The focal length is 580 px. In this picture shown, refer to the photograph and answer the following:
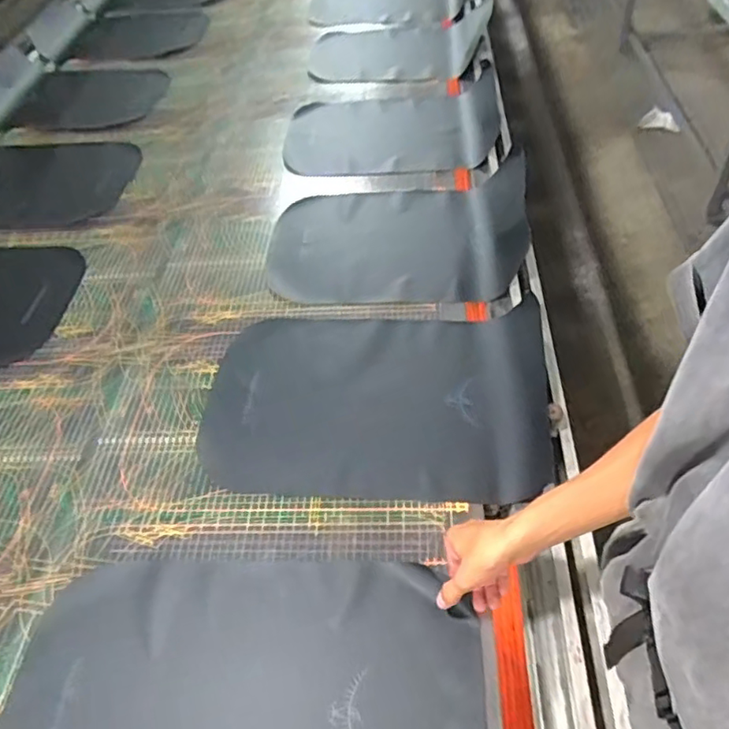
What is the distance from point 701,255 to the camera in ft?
1.329

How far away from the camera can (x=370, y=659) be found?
599mm

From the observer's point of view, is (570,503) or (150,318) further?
(150,318)

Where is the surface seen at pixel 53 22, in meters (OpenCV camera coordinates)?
(-0.952, -1.043, 1.901)

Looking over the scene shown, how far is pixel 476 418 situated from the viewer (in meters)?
0.827

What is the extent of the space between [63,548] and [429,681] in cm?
47.8

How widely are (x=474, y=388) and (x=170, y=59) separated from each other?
4.650 ft

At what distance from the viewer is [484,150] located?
128.9 cm

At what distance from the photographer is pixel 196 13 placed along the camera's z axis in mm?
1893

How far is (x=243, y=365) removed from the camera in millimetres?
877

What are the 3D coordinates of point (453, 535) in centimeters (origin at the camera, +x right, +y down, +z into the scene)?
(9.4, 18.1, 59.7)

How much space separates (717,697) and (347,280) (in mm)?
838

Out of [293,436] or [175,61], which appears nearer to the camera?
[293,436]

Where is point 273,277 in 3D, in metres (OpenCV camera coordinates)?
(-0.157, -0.147, 1.031)

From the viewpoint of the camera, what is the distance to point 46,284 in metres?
1.076

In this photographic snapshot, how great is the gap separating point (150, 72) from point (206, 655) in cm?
157.9

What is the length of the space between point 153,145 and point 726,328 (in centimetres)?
132.3

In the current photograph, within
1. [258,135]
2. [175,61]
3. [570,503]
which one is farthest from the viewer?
[175,61]

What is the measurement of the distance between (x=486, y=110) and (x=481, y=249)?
0.469 meters

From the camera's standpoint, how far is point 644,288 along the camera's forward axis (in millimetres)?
2058

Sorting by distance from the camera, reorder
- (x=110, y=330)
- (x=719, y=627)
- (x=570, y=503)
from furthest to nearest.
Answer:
(x=110, y=330) > (x=570, y=503) > (x=719, y=627)

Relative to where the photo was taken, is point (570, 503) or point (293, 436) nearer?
point (570, 503)

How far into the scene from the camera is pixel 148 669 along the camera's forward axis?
0.641 meters
